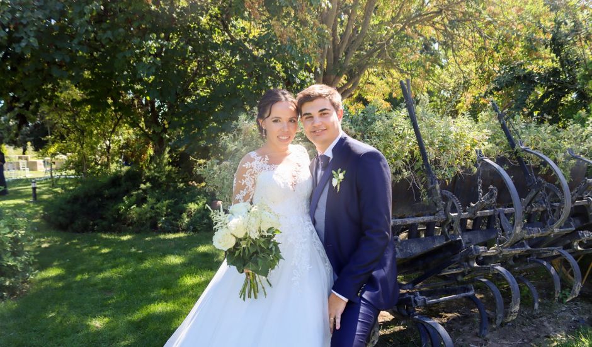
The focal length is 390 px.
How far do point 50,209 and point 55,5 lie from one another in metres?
4.74

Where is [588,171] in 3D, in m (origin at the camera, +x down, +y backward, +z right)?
(-0.02, -4.25, 3.19)

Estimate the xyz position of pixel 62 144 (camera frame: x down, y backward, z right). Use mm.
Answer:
(-850, -11547, -6938)

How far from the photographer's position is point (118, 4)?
6.68m

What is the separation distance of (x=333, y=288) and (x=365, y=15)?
7.55 m

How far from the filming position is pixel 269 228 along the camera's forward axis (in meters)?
2.06

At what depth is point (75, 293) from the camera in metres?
4.89

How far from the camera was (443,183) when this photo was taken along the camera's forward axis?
3346 mm

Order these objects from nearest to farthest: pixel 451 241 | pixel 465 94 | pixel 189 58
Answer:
pixel 451 241
pixel 189 58
pixel 465 94

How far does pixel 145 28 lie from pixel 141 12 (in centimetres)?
57

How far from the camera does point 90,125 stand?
434 inches

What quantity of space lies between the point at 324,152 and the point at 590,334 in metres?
3.31

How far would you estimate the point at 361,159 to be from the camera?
2137 mm

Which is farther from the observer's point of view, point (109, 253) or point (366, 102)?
point (366, 102)

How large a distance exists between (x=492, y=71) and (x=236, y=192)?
375 inches

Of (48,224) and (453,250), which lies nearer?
(453,250)

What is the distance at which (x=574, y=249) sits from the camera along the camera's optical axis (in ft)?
12.7

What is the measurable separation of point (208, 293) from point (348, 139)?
1.35m

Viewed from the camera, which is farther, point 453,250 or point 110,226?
point 110,226

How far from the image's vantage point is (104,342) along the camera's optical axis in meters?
3.71

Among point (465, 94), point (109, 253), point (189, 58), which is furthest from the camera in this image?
point (465, 94)

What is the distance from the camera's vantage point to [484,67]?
33.5 feet

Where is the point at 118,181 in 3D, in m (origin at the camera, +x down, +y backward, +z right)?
(0.19, -9.35, -4.26)
